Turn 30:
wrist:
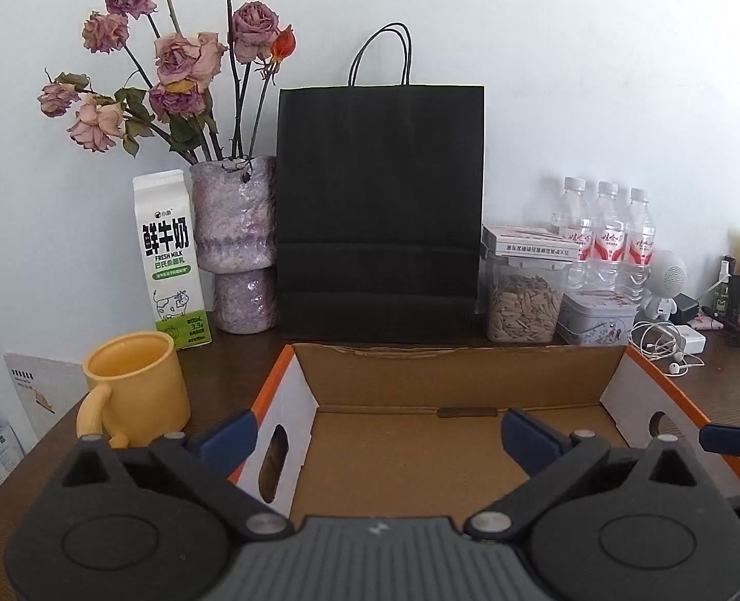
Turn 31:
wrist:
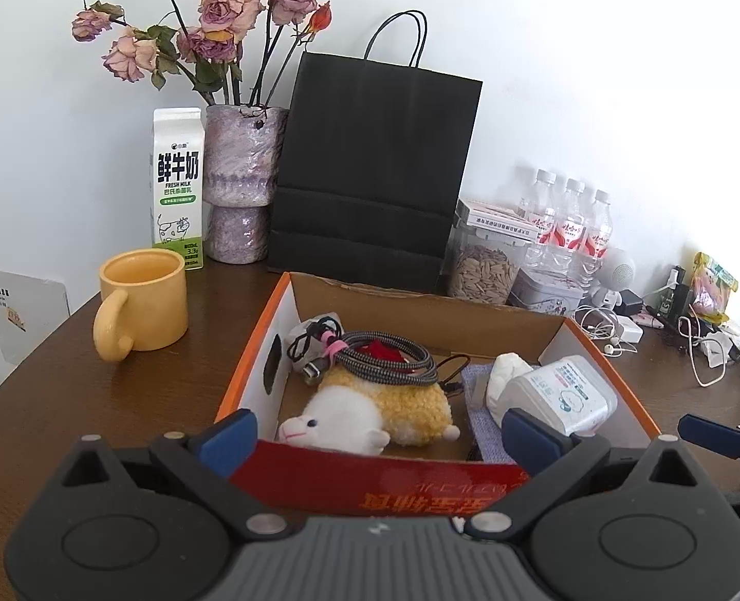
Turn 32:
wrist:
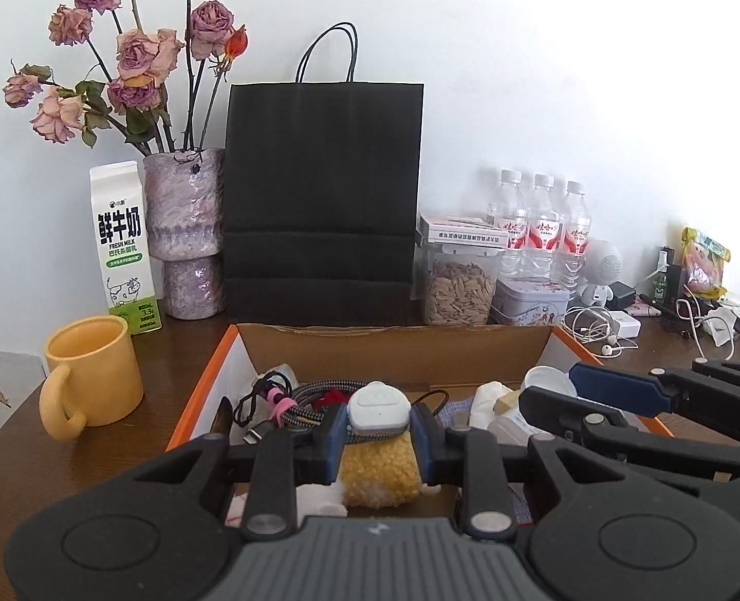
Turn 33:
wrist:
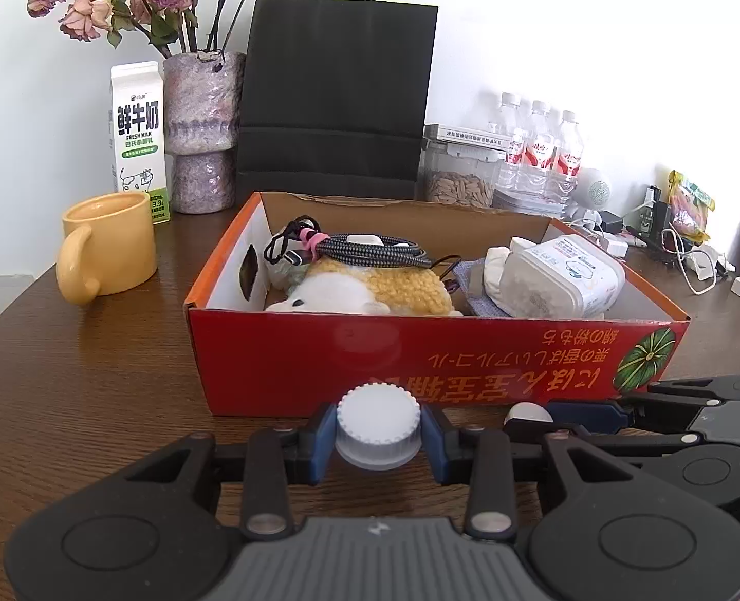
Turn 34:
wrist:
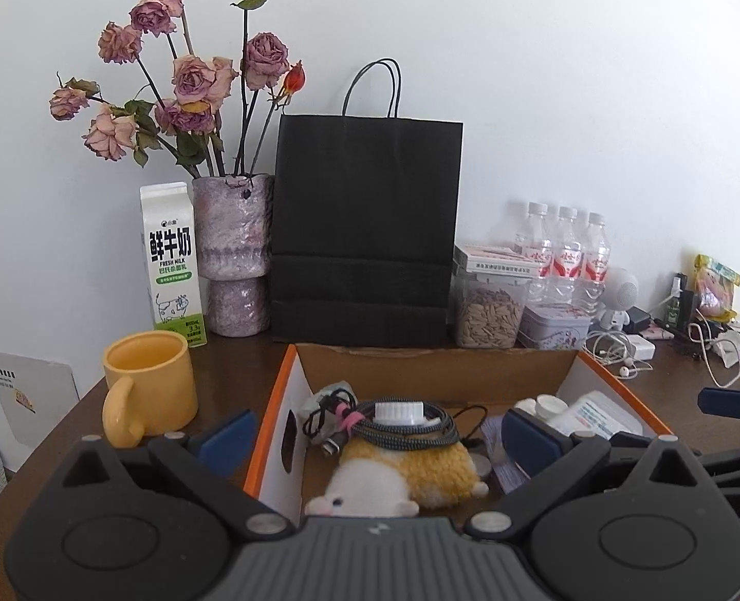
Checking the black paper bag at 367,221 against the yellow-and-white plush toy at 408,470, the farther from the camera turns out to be the black paper bag.
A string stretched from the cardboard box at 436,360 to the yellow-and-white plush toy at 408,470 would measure 162 mm.
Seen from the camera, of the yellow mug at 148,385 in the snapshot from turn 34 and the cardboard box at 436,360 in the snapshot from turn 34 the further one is the cardboard box.
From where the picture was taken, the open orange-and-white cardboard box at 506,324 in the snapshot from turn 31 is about 413 mm away.
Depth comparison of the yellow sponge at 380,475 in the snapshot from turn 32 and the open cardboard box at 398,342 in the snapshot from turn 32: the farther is the open cardboard box.
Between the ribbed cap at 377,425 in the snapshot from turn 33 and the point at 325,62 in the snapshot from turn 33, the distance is 477 mm.
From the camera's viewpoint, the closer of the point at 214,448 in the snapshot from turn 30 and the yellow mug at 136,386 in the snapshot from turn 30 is the point at 214,448 in the snapshot from turn 30.
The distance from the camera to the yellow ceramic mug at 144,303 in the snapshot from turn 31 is 315 mm.
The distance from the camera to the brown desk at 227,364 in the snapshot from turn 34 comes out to 476 mm.
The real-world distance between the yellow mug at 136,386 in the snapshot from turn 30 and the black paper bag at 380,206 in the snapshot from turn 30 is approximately 326 mm.
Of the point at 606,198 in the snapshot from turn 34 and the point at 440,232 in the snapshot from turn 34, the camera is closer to the point at 440,232 in the snapshot from turn 34.
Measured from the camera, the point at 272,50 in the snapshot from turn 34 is 373 mm away.
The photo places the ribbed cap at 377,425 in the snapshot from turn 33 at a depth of 136 mm.
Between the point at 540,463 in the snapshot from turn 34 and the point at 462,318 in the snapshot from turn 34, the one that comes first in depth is the point at 540,463 in the snapshot from turn 34.
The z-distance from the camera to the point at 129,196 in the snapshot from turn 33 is 334 mm.
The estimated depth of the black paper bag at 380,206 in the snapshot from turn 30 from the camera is 448 mm.
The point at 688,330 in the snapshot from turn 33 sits 350 mm from the camera.
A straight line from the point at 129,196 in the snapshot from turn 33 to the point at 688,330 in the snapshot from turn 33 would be 655 mm long.
